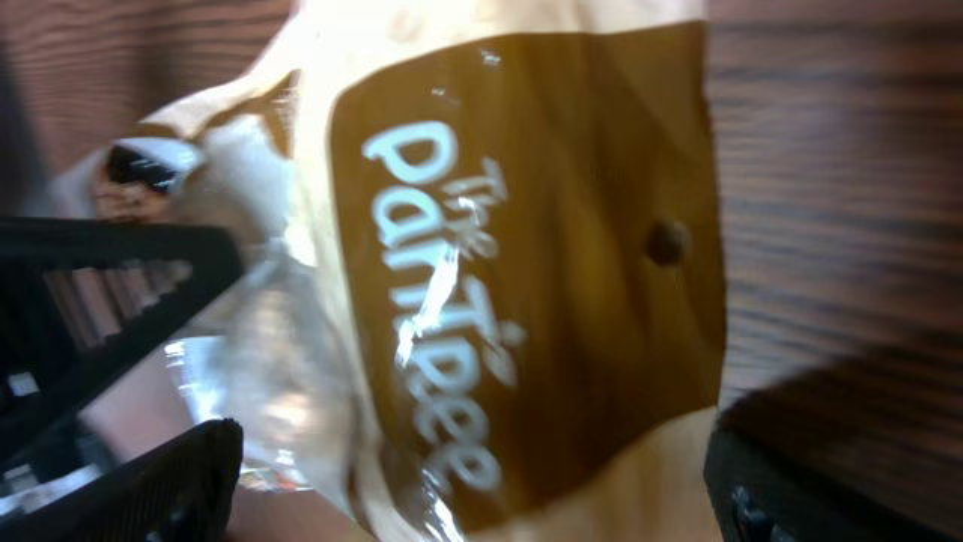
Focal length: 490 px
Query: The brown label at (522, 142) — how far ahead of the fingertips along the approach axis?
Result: 1.9 cm.
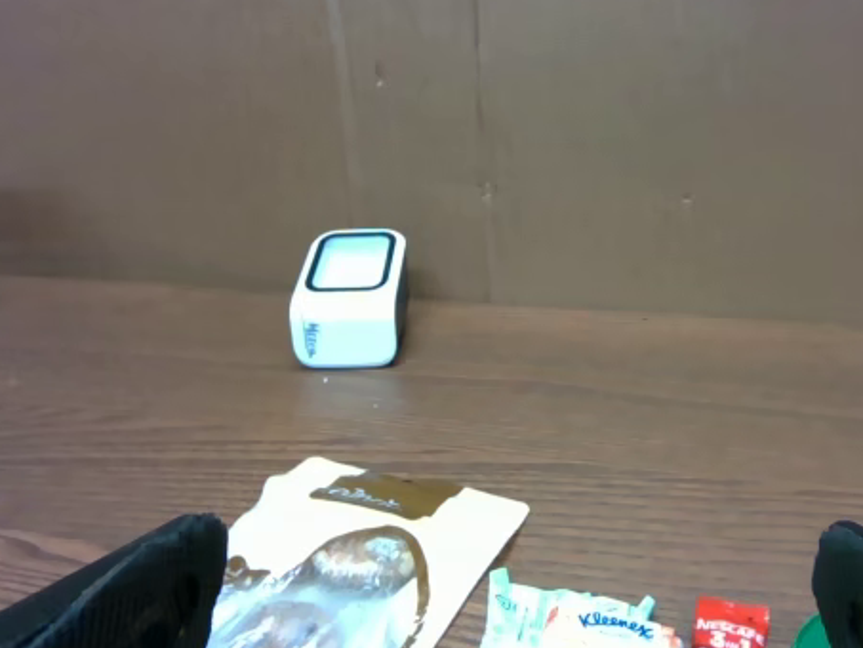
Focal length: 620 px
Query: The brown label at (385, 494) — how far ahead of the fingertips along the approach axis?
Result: 22.9 cm.
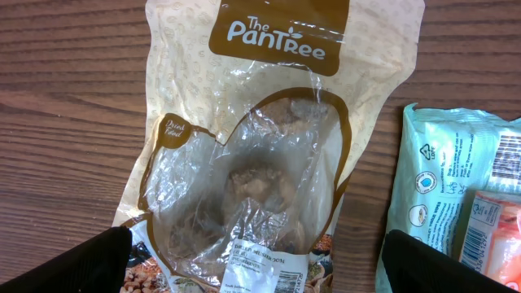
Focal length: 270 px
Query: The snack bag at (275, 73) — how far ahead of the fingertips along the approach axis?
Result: 8.3 cm.
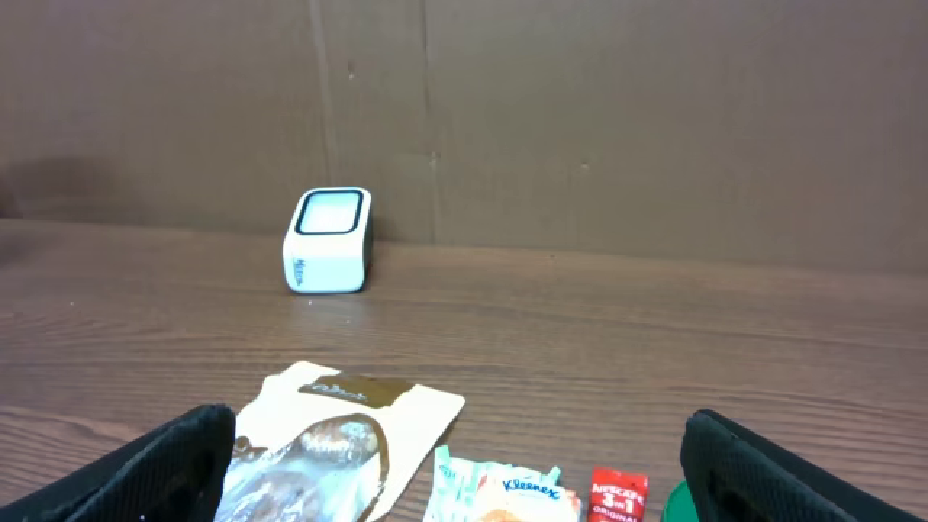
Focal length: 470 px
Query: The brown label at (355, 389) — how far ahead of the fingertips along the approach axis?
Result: 22.9 cm.
